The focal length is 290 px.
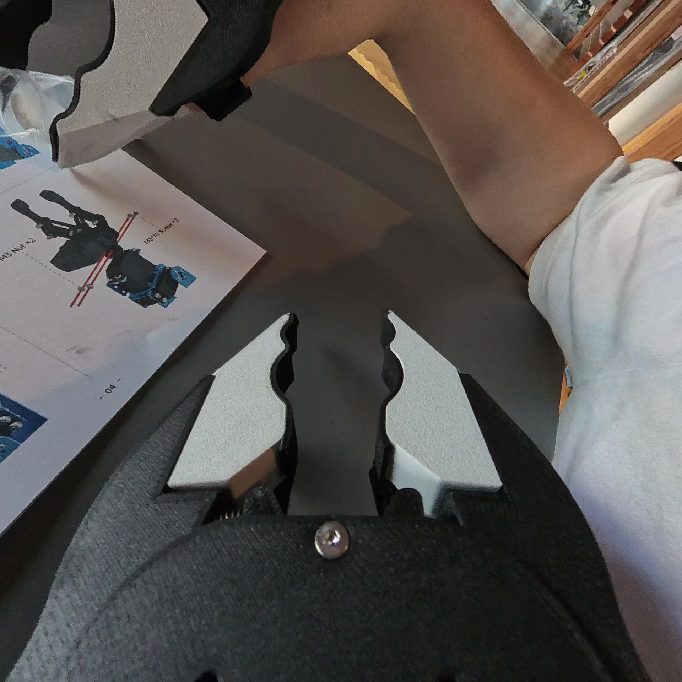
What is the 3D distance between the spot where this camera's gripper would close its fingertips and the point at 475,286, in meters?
0.15

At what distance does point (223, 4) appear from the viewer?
99 millimetres

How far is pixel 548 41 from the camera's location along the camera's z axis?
15.685 feet

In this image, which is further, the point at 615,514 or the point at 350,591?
the point at 615,514

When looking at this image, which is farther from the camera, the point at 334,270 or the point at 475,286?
the point at 475,286

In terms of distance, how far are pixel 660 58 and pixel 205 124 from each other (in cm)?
623.6

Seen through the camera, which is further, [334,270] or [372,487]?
[334,270]

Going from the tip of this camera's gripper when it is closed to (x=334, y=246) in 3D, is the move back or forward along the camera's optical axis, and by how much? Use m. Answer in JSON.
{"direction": "forward", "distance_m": 0.045}

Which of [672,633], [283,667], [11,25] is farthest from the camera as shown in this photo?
[672,633]

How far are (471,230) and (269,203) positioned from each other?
19.1 centimetres

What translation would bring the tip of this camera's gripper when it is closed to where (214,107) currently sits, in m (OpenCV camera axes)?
(-0.059, -0.095, -0.018)

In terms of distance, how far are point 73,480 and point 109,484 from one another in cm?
6.7

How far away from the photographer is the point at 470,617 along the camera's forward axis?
1.64 inches

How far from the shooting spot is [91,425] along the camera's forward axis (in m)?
0.11

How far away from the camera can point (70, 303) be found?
0.12 m

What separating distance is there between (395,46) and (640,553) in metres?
0.32

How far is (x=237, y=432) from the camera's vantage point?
74 millimetres

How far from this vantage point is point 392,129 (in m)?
0.28

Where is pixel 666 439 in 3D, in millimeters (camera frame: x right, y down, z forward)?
(175, 53, 154)

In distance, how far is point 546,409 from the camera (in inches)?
8.91

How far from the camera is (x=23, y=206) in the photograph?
0.429 ft

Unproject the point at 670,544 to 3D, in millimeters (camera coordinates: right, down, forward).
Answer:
(164, 101, 143)

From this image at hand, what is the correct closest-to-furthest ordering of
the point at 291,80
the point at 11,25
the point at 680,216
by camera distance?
the point at 11,25
the point at 680,216
the point at 291,80

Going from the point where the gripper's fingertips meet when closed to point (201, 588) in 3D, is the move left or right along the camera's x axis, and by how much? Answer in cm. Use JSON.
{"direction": "left", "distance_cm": 2.1}

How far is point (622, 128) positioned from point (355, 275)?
601.7cm

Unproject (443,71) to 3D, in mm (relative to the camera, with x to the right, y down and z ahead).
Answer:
(65, -170, 181)

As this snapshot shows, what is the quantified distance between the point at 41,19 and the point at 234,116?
105 millimetres
